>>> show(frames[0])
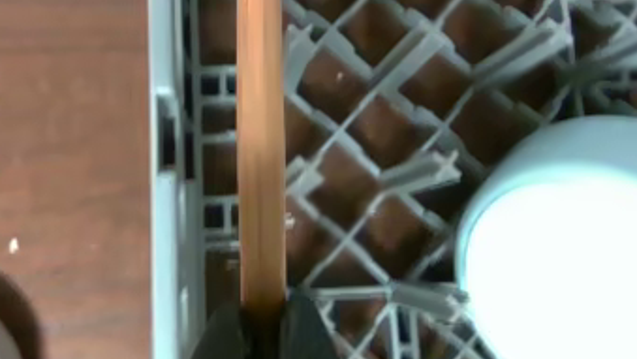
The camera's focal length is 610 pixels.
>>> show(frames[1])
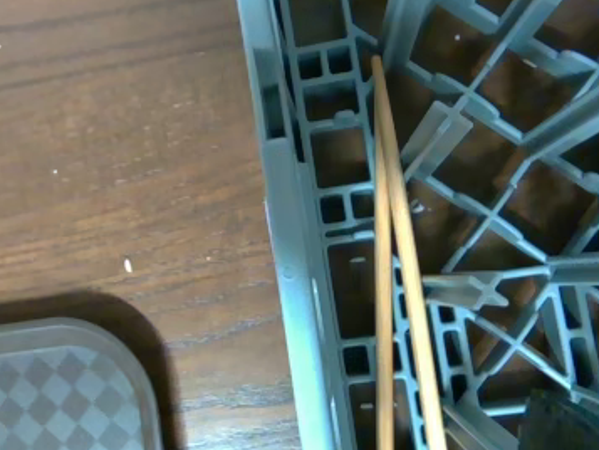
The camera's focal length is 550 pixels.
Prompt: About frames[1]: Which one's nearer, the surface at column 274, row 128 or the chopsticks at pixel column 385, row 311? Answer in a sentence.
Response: Comparing the surface at column 274, row 128 and the chopsticks at pixel column 385, row 311, the smaller distance from the camera belongs to the surface at column 274, row 128.

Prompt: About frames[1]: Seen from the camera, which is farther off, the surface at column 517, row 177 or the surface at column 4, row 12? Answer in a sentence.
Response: From the camera's viewpoint, the farther of the surface at column 517, row 177 and the surface at column 4, row 12 is the surface at column 4, row 12.

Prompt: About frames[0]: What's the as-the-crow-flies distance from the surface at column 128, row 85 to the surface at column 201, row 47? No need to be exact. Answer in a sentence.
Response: The straight-line distance between the surface at column 128, row 85 and the surface at column 201, row 47 is 45 millimeters.

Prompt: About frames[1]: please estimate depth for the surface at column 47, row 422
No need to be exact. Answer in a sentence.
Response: Looking through the camera, the surface at column 47, row 422 is about 254 millimeters away.

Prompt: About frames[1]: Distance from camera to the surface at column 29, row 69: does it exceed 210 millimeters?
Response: yes

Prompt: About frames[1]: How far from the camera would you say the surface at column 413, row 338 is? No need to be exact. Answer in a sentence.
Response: The surface at column 413, row 338 lies at roughly 227 millimeters from the camera.

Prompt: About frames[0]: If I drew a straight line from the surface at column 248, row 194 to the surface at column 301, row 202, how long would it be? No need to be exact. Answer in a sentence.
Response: The surface at column 248, row 194 and the surface at column 301, row 202 are 221 millimeters apart.

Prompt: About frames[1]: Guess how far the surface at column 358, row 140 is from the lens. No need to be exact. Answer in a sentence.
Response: The surface at column 358, row 140 has a depth from the camera of 258 millimeters.

